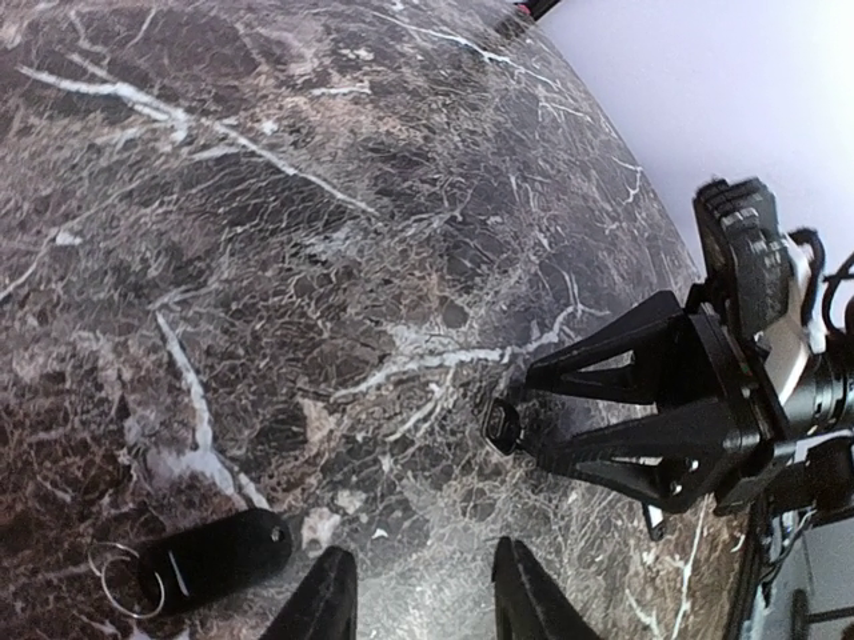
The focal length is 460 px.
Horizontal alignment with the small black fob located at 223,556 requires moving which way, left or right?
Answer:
left
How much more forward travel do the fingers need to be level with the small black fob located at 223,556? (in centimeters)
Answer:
1.1 cm
